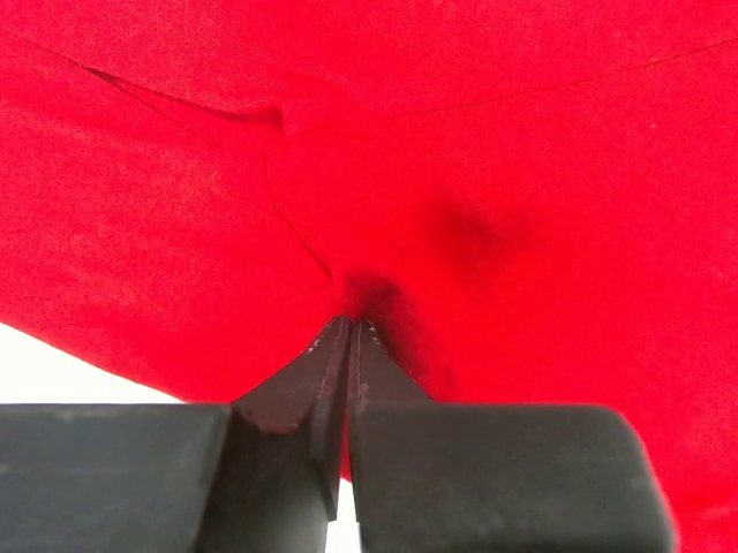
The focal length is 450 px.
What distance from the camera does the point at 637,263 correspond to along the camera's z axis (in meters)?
0.130

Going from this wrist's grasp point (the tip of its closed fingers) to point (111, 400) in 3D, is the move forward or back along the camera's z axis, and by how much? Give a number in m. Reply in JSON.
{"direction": "forward", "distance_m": 0.036}

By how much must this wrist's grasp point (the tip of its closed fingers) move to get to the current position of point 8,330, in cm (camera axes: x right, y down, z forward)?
(-13.8, 0.2, 2.9)

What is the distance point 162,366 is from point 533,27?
163 millimetres

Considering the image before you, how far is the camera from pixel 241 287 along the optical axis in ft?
0.490

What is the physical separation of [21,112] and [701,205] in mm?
201

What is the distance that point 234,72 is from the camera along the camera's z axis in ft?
0.402

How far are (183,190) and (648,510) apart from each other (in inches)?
5.53

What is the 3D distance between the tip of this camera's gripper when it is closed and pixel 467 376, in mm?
43

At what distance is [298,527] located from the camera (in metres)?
0.071

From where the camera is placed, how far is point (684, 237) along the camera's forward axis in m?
0.124

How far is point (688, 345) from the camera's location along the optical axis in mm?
135

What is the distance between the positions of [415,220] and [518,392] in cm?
7.0

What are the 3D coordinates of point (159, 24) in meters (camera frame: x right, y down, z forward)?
(-0.057, -0.071, 0.122)

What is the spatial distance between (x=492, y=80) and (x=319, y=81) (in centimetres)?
4.5

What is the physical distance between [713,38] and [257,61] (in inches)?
4.37

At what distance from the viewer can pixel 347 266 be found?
14.0 cm

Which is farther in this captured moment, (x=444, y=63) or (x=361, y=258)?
(x=361, y=258)

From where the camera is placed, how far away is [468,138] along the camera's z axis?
0.120 metres

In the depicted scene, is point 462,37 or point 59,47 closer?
point 462,37

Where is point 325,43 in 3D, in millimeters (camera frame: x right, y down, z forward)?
(-11, -62, 115)

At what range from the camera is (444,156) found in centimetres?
12.3

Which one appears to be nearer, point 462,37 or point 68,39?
point 462,37

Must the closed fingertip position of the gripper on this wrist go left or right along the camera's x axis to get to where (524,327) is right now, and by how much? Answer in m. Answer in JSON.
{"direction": "right", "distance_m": 0.056}

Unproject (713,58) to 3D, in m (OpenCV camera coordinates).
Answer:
(0.082, -0.054, 0.106)
